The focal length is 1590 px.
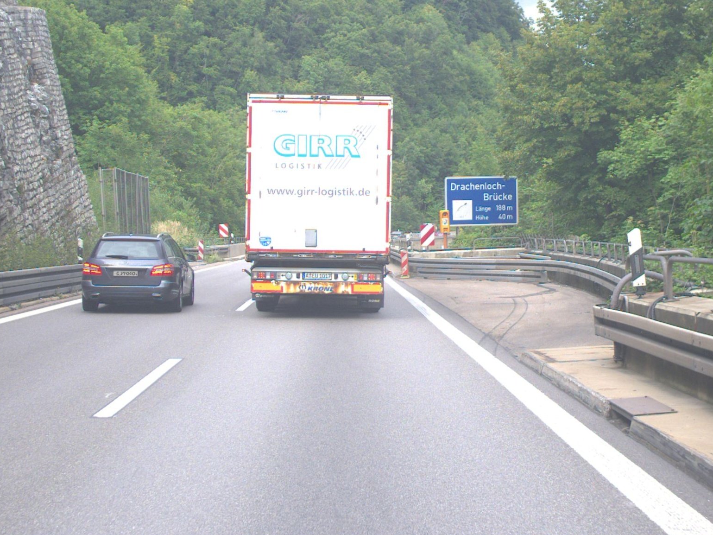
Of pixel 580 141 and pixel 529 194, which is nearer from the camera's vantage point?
pixel 580 141

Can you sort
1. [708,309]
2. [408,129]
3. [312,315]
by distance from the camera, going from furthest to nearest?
[312,315] → [408,129] → [708,309]

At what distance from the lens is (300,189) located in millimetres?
26935

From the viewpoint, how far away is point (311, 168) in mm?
26915

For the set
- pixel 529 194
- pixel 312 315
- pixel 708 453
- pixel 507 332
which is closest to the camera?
pixel 708 453

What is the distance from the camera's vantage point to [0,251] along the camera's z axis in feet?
101

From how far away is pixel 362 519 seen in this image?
8551mm

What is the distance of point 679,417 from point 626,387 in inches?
91.0

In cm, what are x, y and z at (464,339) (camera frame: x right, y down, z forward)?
(156, 102, 2282)

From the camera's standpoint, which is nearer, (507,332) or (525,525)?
(525,525)

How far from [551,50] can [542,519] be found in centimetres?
4941

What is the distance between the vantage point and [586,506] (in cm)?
878

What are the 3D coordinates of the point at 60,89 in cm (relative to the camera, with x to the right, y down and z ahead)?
(-904, -540, 4843)

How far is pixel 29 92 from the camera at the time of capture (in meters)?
42.1

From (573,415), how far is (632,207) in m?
42.5

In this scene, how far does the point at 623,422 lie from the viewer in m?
12.8

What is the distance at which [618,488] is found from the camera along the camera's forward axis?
949cm

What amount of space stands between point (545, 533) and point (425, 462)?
2.56 meters

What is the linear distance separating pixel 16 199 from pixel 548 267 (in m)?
17.8

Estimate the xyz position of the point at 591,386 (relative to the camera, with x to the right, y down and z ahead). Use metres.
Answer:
(2.14, 1.08, 14.50)

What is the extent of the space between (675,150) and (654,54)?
5717 millimetres

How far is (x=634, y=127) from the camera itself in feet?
190

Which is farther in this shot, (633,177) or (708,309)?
(633,177)
